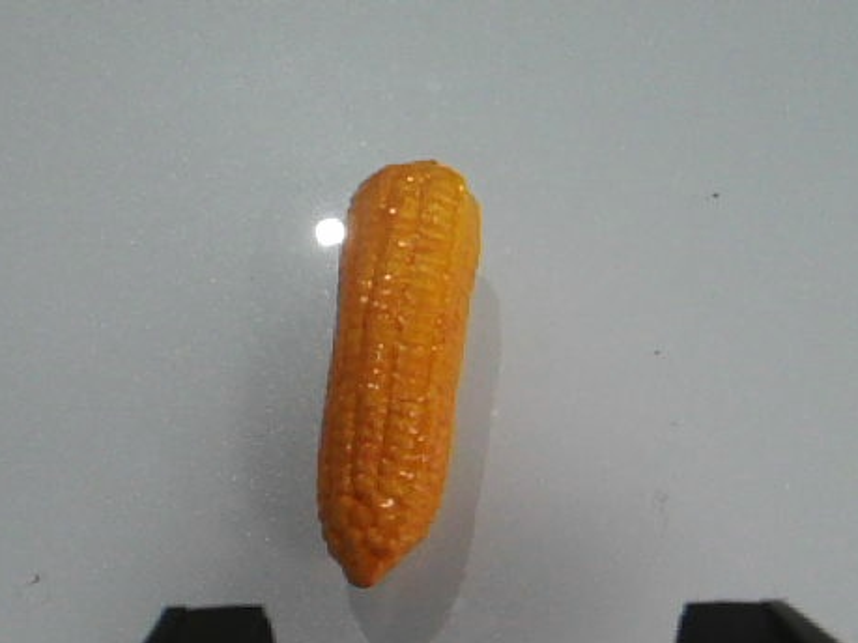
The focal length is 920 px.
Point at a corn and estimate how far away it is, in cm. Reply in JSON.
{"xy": [412, 243], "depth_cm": 28.0}
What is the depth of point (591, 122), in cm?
34.7
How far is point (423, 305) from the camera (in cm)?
27.4
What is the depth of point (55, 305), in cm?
32.5
